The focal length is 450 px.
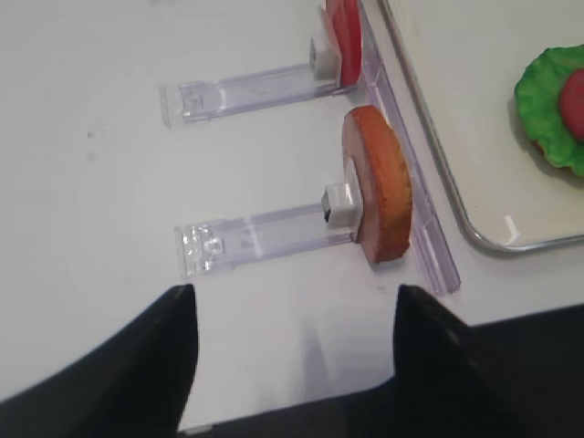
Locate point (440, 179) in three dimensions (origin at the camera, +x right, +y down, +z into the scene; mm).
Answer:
(110, -15, 334)

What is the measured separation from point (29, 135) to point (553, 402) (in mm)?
399

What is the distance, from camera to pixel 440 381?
0.290 feet

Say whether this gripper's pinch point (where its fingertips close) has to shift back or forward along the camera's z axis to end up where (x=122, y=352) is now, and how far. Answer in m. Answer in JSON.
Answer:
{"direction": "back", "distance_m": 0.038}

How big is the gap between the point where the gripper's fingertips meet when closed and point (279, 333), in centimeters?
18.6

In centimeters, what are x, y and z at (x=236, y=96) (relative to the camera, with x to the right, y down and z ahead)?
(-4.7, -8.6, 37.4)

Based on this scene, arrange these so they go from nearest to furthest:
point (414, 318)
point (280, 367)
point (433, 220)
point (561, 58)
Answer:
1. point (414, 318)
2. point (280, 367)
3. point (433, 220)
4. point (561, 58)

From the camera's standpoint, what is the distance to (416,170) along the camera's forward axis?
0.337 meters

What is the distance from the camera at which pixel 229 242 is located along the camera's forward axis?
32.3cm

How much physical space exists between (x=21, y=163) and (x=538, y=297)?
15.46 inches

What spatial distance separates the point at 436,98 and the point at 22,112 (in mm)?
342

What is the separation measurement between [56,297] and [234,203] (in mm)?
139

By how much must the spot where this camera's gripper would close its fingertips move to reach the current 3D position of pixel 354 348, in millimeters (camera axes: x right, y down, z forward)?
(39, 69, 170)

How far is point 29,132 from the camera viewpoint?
0.366 metres

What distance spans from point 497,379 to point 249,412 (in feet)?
0.778

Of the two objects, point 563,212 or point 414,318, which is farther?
point 563,212

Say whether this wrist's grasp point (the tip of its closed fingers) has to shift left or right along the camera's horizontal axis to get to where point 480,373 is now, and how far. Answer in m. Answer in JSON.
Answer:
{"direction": "right", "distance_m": 0.030}

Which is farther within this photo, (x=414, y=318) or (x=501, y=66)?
(x=501, y=66)

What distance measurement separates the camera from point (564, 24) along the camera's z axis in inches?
15.14

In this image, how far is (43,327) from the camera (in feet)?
0.997

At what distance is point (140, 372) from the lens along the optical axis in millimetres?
81

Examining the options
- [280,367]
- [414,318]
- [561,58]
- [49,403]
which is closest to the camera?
[49,403]

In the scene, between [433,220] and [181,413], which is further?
[433,220]

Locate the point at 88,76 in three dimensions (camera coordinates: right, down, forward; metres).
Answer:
(-0.176, -0.105, 0.386)

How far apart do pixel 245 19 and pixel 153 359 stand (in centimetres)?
37.2

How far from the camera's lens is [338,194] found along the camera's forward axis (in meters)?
0.286

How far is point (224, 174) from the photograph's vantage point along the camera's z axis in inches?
13.61
